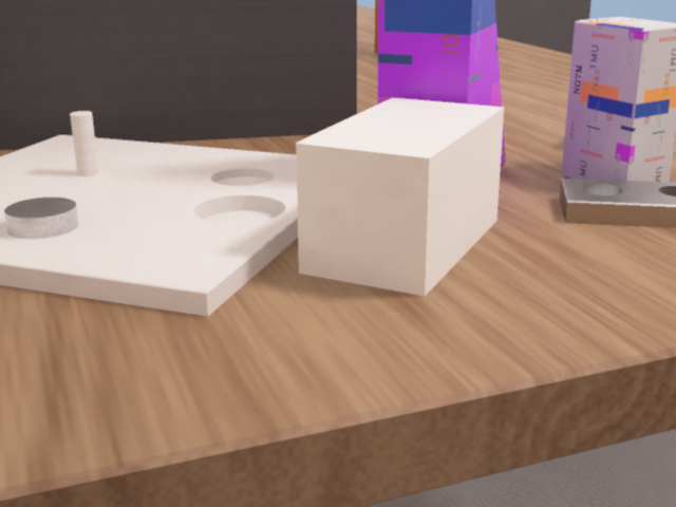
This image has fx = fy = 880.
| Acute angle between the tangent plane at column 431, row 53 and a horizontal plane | 90 deg |
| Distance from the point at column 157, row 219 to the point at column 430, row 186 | 0.12m |
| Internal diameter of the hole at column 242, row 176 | 0.03m |
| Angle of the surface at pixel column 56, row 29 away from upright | 0 deg |
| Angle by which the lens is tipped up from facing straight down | 69 deg |
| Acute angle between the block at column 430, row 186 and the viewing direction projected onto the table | 26 deg |
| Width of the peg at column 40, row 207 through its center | 0.03m |
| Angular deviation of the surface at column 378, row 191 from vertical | 0 deg |
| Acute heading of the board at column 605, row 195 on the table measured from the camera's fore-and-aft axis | 81 deg |
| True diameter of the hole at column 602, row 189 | 0.02m |
